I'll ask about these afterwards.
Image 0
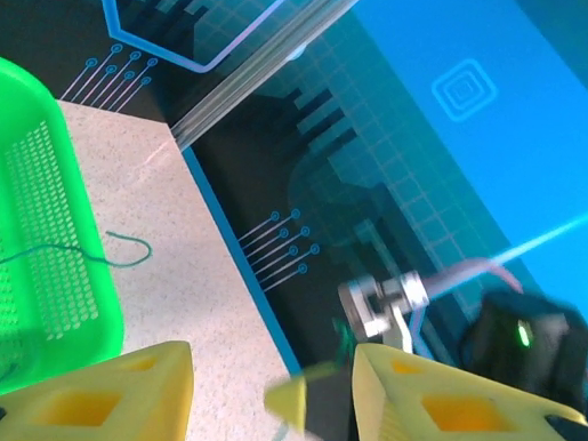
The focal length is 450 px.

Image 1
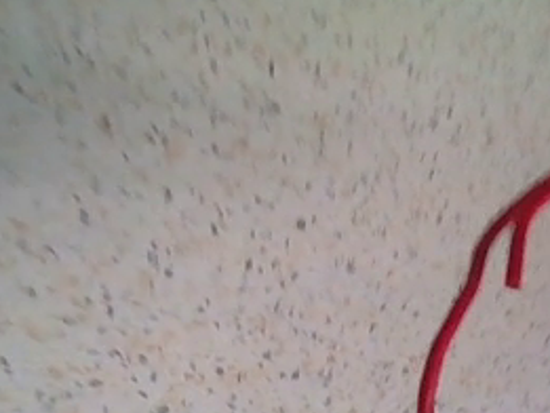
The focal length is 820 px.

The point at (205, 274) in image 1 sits 23.8 cm from the camera.
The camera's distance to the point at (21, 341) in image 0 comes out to 42.9 cm.
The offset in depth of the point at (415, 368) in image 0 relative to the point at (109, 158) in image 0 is -60.1 cm.
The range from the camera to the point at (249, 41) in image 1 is 25.1 cm.
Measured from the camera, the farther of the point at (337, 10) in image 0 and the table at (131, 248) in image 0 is the point at (337, 10) in image 0.
